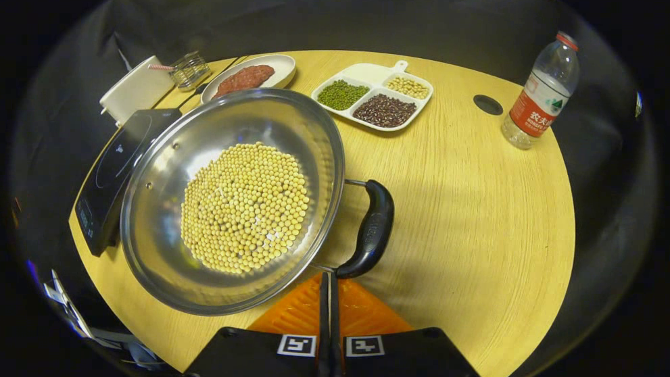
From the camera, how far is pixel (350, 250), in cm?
Estimated at 19.9 centimetres.

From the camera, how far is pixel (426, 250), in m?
Around 0.188 metres.

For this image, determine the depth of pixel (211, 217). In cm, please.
Pixel (211, 217) sits about 22.0 centimetres away.

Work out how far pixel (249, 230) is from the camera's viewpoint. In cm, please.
Looks like 21.0 centimetres.

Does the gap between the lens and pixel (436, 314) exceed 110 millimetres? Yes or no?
yes

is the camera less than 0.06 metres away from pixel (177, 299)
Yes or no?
no

